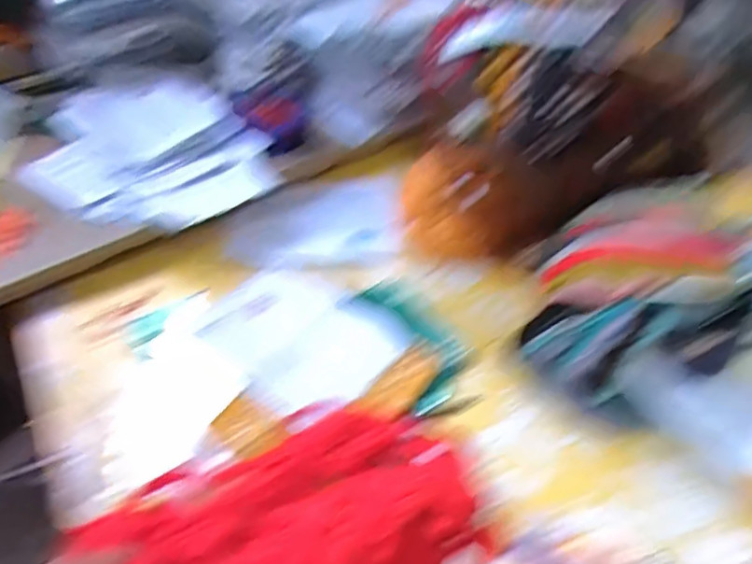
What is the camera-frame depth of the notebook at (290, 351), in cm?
85.5
